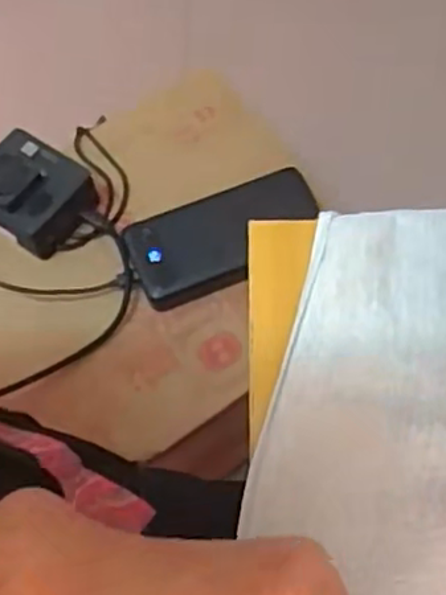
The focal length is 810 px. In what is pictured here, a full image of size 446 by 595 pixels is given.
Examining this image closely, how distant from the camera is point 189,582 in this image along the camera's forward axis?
0.24 meters

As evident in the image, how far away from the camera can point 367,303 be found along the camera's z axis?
0.35m

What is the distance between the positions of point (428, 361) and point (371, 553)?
3.27 inches

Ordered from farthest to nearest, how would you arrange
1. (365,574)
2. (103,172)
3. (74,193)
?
(103,172)
(74,193)
(365,574)

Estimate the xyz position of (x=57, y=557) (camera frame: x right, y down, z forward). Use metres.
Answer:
(-0.049, 0.078, 0.247)

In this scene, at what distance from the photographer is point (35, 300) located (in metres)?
0.67

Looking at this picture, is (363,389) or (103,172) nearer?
(363,389)

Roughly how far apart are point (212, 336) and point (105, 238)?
4.88 inches

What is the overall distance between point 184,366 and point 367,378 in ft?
1.02

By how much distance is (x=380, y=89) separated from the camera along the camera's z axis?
1.78 meters

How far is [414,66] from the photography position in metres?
1.76

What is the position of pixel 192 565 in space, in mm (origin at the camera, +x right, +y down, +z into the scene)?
(-9, 81, 243)

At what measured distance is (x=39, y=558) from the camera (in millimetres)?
248

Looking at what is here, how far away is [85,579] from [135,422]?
38.3 cm

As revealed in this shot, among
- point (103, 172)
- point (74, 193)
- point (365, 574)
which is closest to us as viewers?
point (365, 574)

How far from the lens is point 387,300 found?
35.4 cm

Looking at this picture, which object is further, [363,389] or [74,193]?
[74,193]

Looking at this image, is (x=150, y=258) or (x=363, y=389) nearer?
(x=363, y=389)

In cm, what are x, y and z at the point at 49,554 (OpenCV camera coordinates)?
(-5.1, 7.7, 24.7)

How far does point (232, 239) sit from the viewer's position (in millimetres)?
650

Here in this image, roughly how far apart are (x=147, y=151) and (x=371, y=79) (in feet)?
3.93

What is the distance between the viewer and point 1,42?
5.292 ft

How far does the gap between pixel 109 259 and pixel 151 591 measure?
0.47 m
